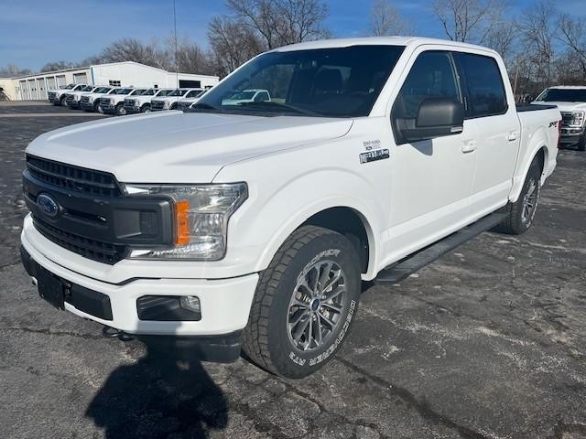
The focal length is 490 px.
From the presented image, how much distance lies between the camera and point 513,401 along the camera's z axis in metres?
2.67

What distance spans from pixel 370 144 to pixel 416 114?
0.51m

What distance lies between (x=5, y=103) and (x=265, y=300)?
54160mm

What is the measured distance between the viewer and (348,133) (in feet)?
9.43

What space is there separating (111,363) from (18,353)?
24.7 inches

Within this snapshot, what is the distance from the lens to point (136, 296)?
2.23 meters

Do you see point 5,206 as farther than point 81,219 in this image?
Yes

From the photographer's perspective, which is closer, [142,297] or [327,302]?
[142,297]

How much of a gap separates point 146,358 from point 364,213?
1.61 metres

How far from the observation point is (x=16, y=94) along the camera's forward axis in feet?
262

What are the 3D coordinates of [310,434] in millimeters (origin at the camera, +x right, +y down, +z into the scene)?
(86, 1045, 2385)

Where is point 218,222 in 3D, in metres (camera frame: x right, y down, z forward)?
(-0.33, 0.01, 2.19)

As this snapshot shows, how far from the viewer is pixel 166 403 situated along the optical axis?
262 cm

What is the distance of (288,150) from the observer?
2504 millimetres

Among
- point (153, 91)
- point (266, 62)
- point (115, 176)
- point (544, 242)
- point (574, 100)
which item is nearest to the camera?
point (115, 176)

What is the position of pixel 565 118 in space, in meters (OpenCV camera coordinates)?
(7.79, -2.89, 14.07)

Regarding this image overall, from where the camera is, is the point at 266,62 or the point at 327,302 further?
the point at 266,62

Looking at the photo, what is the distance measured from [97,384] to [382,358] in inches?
66.1

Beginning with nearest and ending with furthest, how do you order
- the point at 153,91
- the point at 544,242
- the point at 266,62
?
1. the point at 266,62
2. the point at 544,242
3. the point at 153,91

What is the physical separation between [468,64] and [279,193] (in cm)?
273

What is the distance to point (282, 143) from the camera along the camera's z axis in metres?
2.60

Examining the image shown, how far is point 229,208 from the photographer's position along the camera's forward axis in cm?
219

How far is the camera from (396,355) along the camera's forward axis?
3092mm
